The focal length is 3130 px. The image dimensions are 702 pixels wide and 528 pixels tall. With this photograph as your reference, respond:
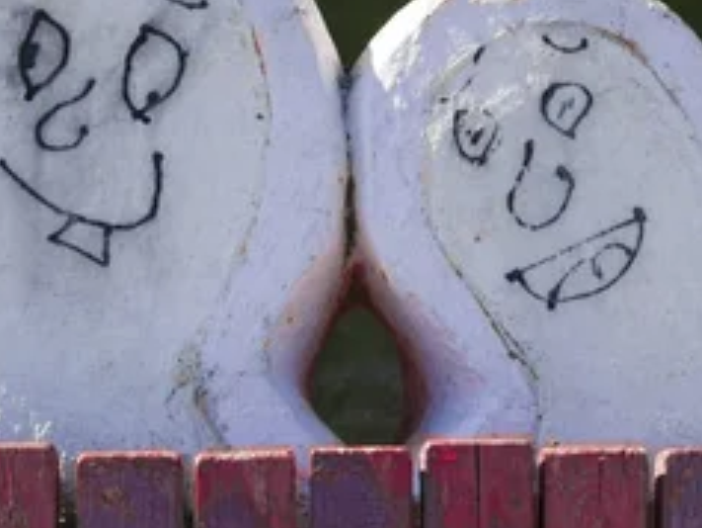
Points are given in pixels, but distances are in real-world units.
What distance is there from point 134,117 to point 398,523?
21.6 inches

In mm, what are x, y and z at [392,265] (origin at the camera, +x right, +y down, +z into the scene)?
(46, 2, 3455)

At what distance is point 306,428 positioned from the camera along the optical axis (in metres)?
3.46

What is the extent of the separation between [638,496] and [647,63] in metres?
0.50

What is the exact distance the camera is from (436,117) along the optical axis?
3.45 metres

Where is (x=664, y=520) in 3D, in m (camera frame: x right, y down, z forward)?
(0.33, 0.27, 3.30)

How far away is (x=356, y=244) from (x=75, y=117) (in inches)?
13.6

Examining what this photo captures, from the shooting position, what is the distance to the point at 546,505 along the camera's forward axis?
10.7ft

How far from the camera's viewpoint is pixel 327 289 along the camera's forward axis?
3525 mm

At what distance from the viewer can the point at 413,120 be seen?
345 centimetres

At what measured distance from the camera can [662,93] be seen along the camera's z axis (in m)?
3.48

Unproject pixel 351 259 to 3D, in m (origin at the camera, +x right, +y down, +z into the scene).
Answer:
(0.00, -0.01, 3.52)

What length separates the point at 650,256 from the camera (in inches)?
138

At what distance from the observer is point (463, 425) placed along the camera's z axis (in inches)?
136

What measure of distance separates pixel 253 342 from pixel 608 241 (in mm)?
411

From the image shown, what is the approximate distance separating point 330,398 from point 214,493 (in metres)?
4.49

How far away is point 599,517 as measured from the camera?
3.28 m
